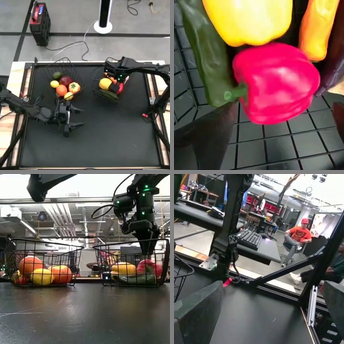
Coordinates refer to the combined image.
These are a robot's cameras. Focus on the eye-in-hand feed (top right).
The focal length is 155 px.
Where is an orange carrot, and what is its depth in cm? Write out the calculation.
Position in the image: (319, 28)
Endpoints: (300, 24), (330, 31)
Apparent size = sqrt((330 - 300)^2 + (31 - 24)^2) = 31 px
Actual size ≈ 3.2 cm
Distance = focal length * actual size / apparent size = 155 * 3.2 / 31 = 16.0 cm
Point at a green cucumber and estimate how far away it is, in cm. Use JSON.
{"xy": [210, 57], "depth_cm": 15.6}
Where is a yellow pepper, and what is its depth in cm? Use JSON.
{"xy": [248, 19], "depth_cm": 12.2}
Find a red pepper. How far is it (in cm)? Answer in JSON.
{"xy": [274, 83], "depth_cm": 12.8}
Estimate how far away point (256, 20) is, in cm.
12.2
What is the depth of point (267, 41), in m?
0.129
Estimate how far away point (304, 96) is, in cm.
13.6
